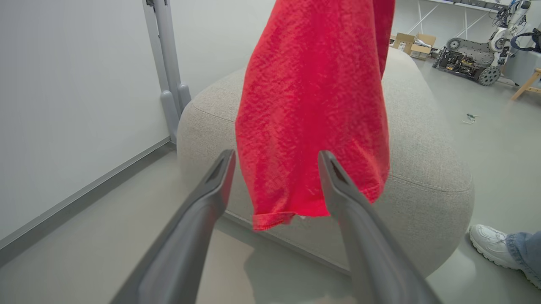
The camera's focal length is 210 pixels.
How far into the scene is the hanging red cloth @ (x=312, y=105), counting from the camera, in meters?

The hanging red cloth @ (x=312, y=105) sits about 0.194 m away.

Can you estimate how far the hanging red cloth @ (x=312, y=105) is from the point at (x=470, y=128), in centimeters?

Straight line: 143.6 cm.

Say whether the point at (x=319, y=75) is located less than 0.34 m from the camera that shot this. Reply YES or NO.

YES

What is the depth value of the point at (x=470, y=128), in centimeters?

It's 112.2 cm away.

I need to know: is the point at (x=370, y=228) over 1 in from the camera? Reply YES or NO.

YES

